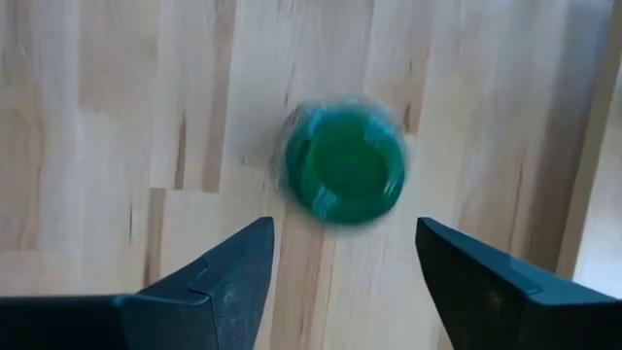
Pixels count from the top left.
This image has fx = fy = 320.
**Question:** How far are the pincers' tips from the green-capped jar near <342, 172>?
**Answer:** 0.020 metres

